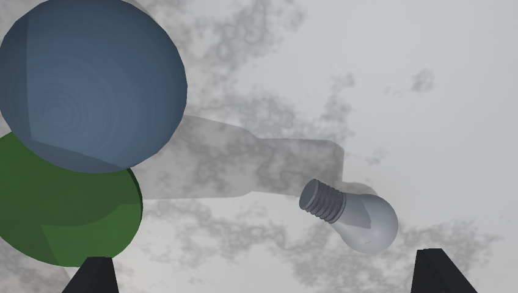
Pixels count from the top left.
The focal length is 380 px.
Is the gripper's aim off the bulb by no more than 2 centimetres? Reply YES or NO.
NO
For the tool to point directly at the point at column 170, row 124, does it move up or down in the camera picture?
up
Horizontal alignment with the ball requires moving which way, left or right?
left
